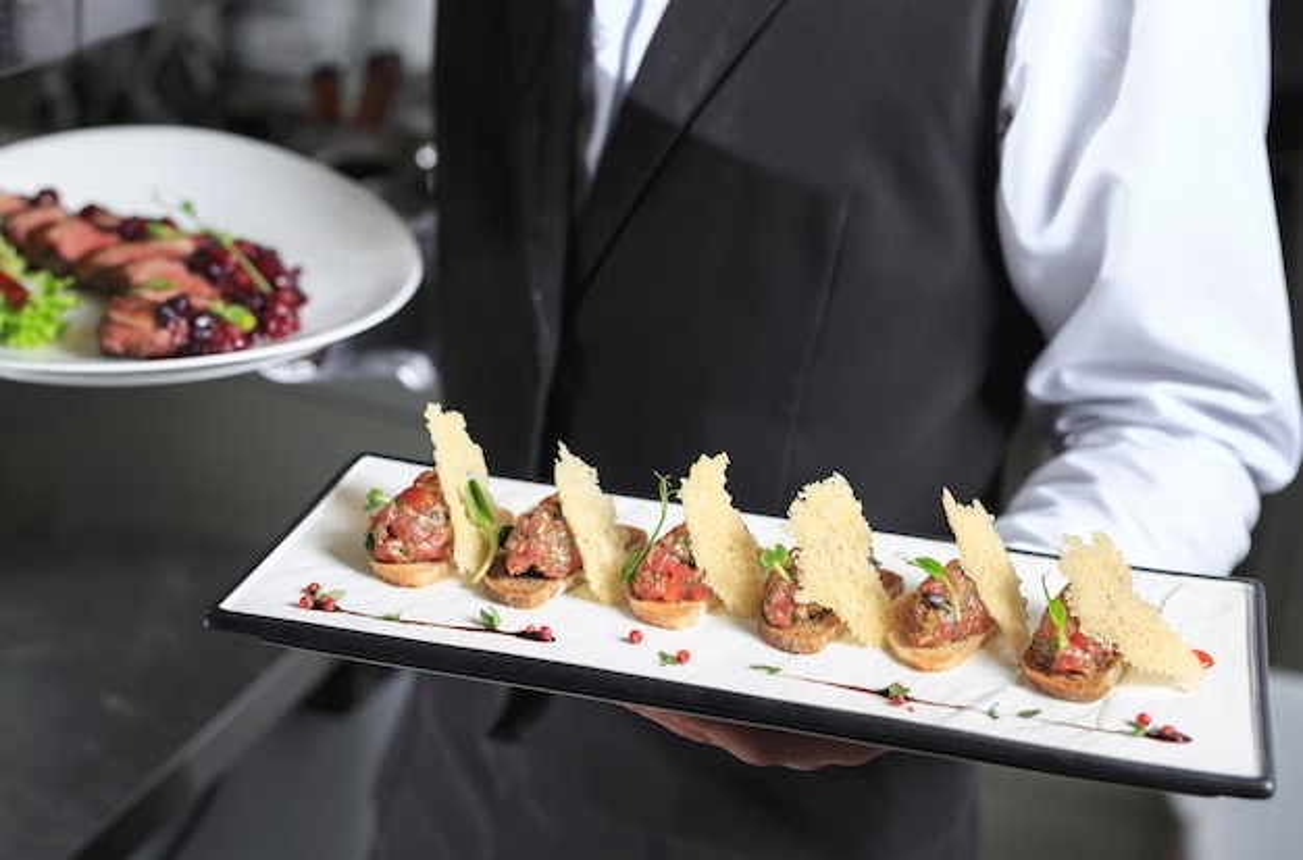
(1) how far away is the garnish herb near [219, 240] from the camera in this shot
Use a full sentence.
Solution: The camera sees the garnish herb near [219, 240] at a depth of 51.0 in.
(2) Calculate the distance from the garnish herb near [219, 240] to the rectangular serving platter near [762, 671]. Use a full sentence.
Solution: The straight-line distance between the garnish herb near [219, 240] and the rectangular serving platter near [762, 671] is 19.5 in.
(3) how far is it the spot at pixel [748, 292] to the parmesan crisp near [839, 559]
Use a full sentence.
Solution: A straight line from the spot at pixel [748, 292] to the parmesan crisp near [839, 559] would be 7.3 in long.
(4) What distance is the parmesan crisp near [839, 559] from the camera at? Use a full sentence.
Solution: The depth of the parmesan crisp near [839, 559] is 36.8 in.
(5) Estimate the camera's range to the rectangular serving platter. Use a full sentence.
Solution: The camera sees the rectangular serving platter at a depth of 35.8 in.
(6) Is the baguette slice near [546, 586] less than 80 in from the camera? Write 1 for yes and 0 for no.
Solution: 1
